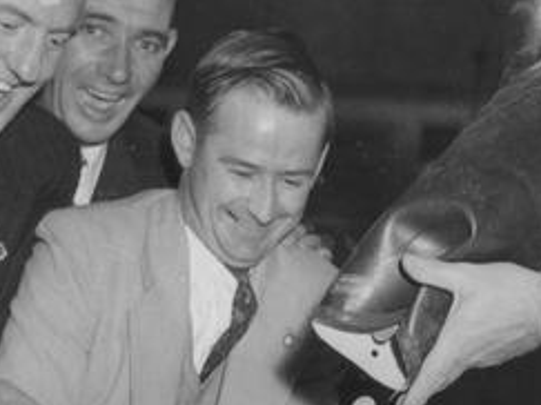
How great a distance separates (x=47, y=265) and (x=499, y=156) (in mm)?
1016

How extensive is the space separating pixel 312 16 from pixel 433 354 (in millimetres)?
6026

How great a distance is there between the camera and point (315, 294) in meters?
2.76

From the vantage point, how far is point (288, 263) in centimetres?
278

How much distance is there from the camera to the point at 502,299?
1785 millimetres

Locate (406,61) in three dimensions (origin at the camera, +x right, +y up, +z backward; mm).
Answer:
(655, 683, -7720)

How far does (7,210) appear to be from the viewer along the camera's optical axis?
9.19 ft

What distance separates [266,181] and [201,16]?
16.9ft

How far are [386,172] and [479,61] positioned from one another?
0.75m

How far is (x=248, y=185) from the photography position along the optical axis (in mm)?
2736

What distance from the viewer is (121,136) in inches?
142

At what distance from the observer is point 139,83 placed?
3458 mm

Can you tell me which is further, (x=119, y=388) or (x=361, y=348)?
(x=119, y=388)

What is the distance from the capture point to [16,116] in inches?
118

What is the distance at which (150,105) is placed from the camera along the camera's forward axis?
770cm

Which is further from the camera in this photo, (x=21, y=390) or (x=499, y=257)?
(x=21, y=390)

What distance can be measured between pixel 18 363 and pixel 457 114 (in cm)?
550

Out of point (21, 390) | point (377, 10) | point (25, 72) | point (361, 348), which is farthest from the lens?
point (377, 10)

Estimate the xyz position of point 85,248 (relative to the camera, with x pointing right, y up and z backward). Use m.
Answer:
(-0.30, -0.07, -2.63)

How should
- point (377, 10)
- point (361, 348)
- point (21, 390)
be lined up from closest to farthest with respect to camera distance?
point (361, 348)
point (21, 390)
point (377, 10)

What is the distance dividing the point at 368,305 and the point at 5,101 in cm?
127

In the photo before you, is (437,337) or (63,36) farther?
(63,36)

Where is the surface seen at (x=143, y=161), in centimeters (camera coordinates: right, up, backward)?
(-28, 9, -362)
